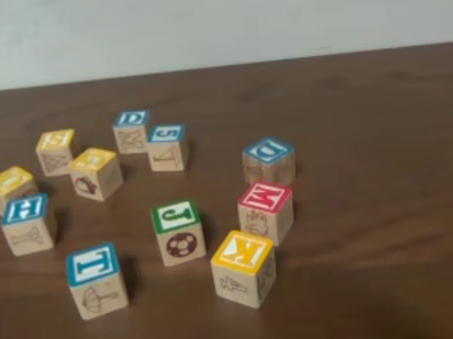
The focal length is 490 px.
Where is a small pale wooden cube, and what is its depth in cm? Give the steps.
Position in the image: (94, 168)
Opposite edges: (70, 174), (121, 174)
Size in the image = 121 - 70 = 51 px
Real size ≈ 4.2 cm
Depth = focal length × real size / size in the image = 490 × 4.2 / 51 = 40.4 cm
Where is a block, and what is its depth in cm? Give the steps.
Position in the image: (243, 261)
Opposite edges: (235, 300), (252, 235)
Size in the image = √((252 - 235)² + (300 - 235)²) = 67 px
Real size ≈ 4.1 cm
Depth = focal length × real size / size in the image = 490 × 4.1 / 67 = 30.0 cm
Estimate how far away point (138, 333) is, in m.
0.293
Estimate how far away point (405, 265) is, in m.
0.314
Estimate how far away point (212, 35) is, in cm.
60.4
